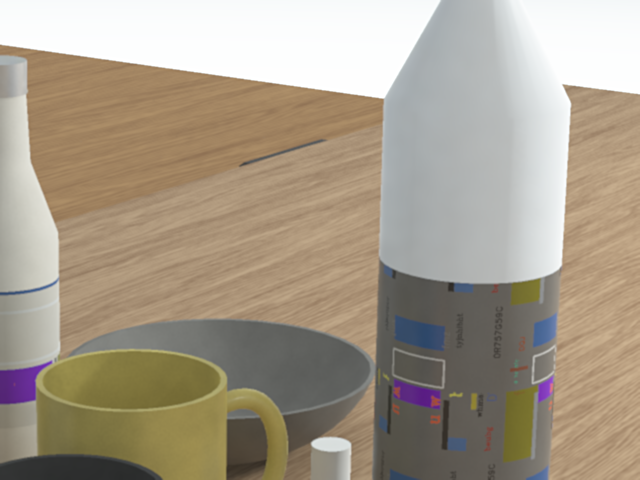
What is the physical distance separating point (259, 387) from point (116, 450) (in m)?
0.31

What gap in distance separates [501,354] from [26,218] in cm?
26.5

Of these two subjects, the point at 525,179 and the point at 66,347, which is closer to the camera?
the point at 525,179

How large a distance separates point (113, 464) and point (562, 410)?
41.1cm

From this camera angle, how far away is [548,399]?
938mm

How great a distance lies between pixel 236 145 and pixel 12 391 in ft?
14.25

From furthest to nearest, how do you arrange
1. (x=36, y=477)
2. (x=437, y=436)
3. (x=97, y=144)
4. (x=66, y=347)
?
(x=97, y=144) → (x=66, y=347) → (x=437, y=436) → (x=36, y=477)

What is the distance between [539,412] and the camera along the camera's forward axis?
93.1 centimetres

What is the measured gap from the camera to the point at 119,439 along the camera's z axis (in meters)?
0.88

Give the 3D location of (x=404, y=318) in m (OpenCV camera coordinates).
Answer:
(0.040, 0.037, 0.917)

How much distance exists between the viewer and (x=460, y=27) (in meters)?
0.89

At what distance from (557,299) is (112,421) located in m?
0.22

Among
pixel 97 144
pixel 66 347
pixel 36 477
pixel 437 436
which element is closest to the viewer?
pixel 36 477

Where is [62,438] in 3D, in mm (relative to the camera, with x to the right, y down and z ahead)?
(-118, 91, 889)

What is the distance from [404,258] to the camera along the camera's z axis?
911mm

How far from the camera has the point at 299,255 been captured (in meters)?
1.52

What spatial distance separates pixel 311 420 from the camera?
105.5 cm

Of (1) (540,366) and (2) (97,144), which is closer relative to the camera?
(1) (540,366)

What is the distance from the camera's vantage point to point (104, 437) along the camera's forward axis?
2.883 ft

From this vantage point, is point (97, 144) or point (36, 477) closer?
point (36, 477)

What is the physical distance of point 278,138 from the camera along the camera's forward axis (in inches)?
214.70

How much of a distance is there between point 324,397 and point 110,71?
5.35 meters

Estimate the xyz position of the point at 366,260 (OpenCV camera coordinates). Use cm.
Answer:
(3.6, 1.6, 151.1)
